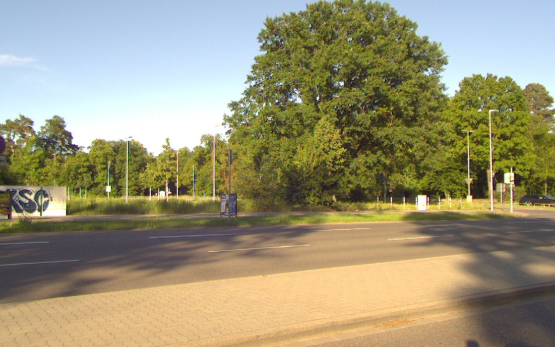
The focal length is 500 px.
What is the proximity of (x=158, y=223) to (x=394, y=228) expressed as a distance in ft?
27.2

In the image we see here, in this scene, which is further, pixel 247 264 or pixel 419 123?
pixel 419 123

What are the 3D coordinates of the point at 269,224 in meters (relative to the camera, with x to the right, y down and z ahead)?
(-0.33, 1.85, 18.99)

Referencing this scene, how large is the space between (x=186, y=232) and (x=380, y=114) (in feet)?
137

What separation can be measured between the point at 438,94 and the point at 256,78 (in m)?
18.2

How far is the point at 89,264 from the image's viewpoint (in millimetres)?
8529

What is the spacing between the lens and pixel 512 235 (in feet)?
51.7

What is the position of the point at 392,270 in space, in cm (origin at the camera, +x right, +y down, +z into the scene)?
(173, 143, 790)

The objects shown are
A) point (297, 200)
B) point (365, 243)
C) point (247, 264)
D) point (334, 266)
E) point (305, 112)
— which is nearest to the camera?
point (334, 266)

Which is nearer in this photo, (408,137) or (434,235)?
(434,235)

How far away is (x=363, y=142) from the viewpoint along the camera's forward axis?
193 feet

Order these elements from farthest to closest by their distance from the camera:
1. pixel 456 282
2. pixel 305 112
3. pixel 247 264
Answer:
1. pixel 305 112
2. pixel 247 264
3. pixel 456 282

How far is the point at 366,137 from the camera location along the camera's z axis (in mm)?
54296

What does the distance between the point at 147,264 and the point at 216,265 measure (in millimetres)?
1239

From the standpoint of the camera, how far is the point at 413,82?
45526mm

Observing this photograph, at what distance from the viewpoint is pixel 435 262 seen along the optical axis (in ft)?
28.8

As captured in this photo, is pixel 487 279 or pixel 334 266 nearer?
pixel 487 279

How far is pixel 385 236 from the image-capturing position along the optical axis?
14399 millimetres

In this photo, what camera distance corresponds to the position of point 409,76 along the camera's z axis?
1794 inches

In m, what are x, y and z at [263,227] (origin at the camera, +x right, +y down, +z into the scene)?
(-0.50, 1.78, 17.00)

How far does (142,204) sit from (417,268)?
843 inches

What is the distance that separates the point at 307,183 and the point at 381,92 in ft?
54.2

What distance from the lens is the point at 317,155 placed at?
113 ft
